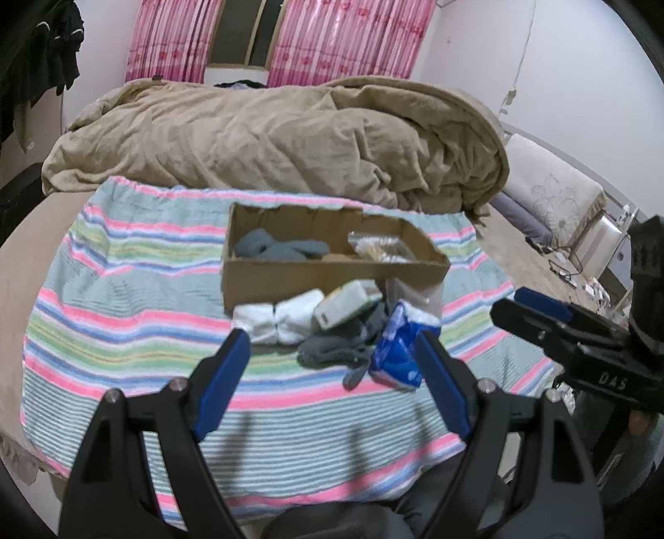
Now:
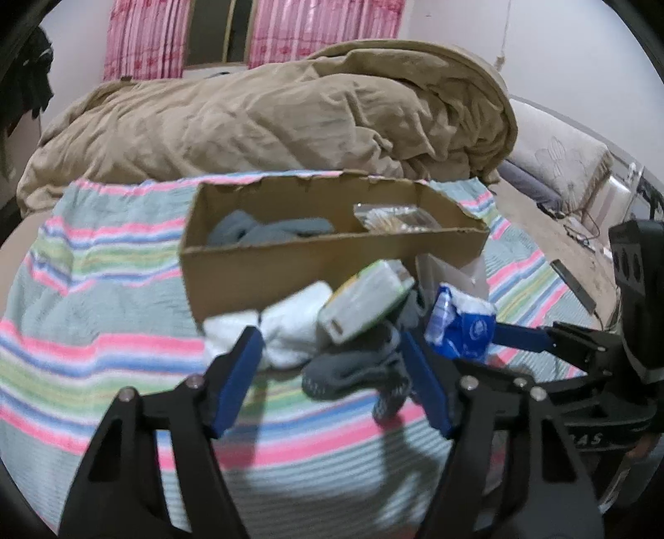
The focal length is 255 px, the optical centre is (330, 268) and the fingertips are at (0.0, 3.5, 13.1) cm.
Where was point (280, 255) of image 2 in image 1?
[292, 269]
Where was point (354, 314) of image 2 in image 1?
[336, 312]
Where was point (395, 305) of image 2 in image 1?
[363, 310]
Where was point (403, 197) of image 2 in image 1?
[389, 230]
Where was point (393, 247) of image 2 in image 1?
[369, 271]
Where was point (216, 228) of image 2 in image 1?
[241, 241]
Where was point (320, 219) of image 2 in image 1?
[321, 242]
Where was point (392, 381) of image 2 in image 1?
[358, 361]
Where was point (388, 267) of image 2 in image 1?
[359, 285]
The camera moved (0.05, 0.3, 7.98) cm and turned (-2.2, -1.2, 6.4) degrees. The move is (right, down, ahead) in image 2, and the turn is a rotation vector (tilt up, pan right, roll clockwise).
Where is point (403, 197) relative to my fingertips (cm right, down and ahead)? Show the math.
Same point in image 1: (389, 230)
Lens distortion: too large to triangulate
Depth ~ 29.2 cm
Right of the camera ~ 8.8 cm
Down from the camera ~ -8.6 cm
Offset = (right, down, depth) - fingertips = (8.8, -8.6, 29.2) - (0.0, 3.5, 13.1) = (8.8, -12.1, 16.1) cm
Between the fingers? no
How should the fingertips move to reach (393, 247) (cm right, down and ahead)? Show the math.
Same point in image 1: (369, 271)
Lens distortion: small
Without the rotation = (369, 271) rotated by (2.2, 1.2, -6.4) degrees = (374, 257)
Parallax in x = 374 - 393 = -19 px
Pixels from centre = 374 - 330 = 44 px
Depth = (focal length * move right - pixels from centre * move ahead) / parallax = (255 * 0.05 - 44 * 7.98) / (-19) = (12.75 - 351.12) / (-19) = -338.37 / (-19) = 17.8 cm
Right of the camera = (x - centre x) * depth / focal length = (393 - 330) * 17.8 / 255 = 4.4 cm
Down from the camera = (y - centre y) * depth / focal length = (247 - 268) * 17.8 / 255 = -1.5 cm
Offset = (right, down, depth) - fingertips = (4.4, -1.5, 17.8) - (0.0, 3.5, 13.1) = (4.4, -5.0, 4.7) cm
Between the fingers? no
